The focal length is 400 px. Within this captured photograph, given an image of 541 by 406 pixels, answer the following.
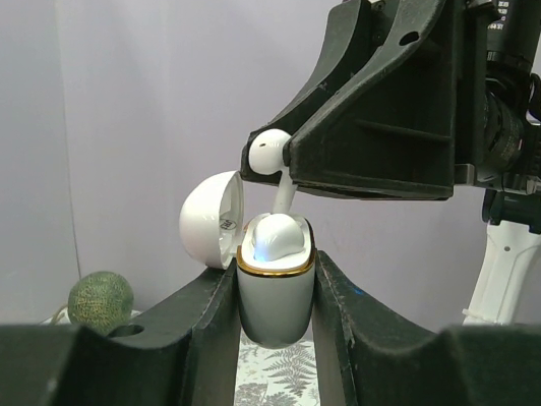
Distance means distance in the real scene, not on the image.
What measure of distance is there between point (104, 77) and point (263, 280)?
823mm

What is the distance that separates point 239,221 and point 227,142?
656 mm

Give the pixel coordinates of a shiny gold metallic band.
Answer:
[276,273]

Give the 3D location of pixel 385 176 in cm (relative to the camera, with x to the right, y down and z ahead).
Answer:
(4.4, -1.0, 15.2)

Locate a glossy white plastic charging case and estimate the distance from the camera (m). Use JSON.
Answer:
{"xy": [276, 301], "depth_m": 0.109}

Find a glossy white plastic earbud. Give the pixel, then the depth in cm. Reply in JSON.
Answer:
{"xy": [268, 152], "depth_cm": 12.9}

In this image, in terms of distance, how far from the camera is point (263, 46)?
2.324 feet

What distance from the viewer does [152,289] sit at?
901mm

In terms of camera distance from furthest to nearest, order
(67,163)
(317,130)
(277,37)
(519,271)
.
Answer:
(67,163) > (277,37) > (519,271) > (317,130)

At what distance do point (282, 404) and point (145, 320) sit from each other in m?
0.595

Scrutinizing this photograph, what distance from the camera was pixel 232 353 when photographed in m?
0.114

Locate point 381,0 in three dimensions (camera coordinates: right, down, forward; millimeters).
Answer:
(56, -101, 197)

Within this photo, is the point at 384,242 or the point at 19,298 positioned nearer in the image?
the point at 384,242

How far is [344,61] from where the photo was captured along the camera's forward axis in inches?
7.18

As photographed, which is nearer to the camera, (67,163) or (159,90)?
(159,90)

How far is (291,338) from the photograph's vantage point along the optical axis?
4.55 inches

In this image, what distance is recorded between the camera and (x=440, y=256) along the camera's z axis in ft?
2.337

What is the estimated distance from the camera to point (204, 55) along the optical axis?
74.1cm

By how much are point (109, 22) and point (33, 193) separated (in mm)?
370

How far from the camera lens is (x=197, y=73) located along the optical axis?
2.471 feet
